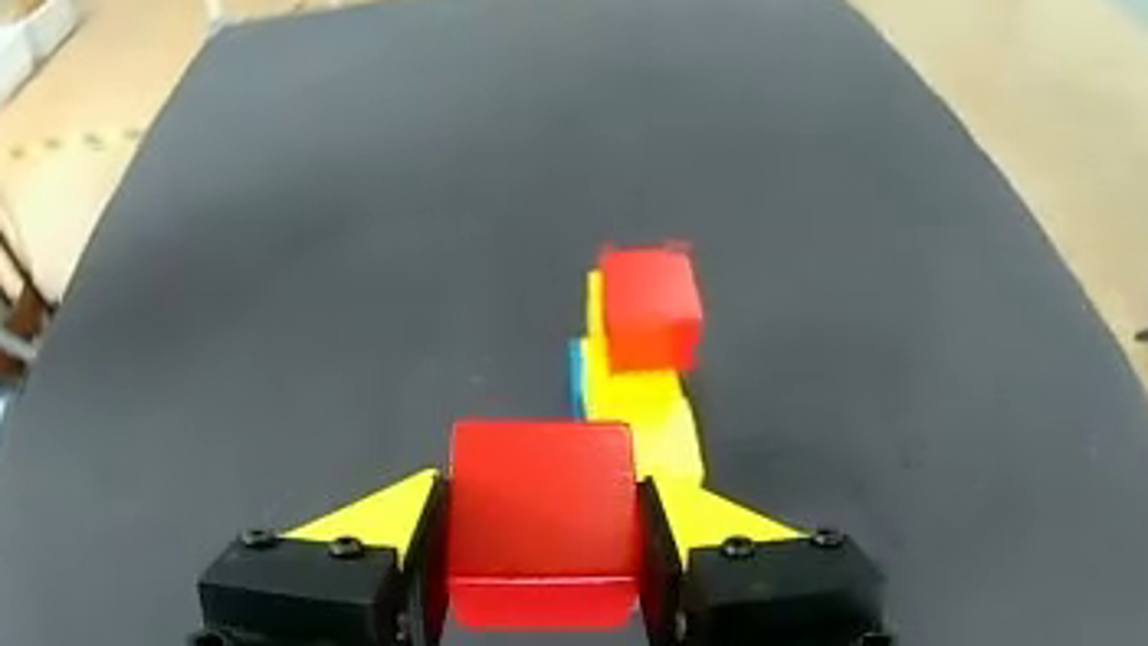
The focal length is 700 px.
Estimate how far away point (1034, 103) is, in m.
1.968
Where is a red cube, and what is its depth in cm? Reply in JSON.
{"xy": [647, 283], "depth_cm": 22.8}
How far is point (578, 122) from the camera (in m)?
0.504
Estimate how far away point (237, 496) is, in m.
0.286
